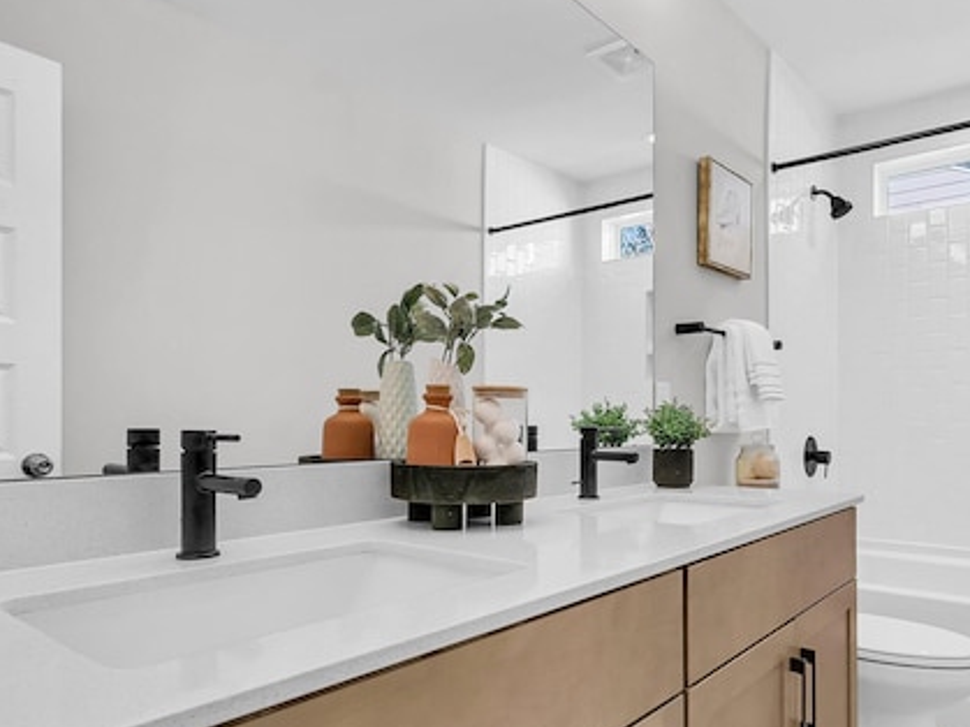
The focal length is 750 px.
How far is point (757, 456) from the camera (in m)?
2.305
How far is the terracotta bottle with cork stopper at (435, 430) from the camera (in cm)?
121.8
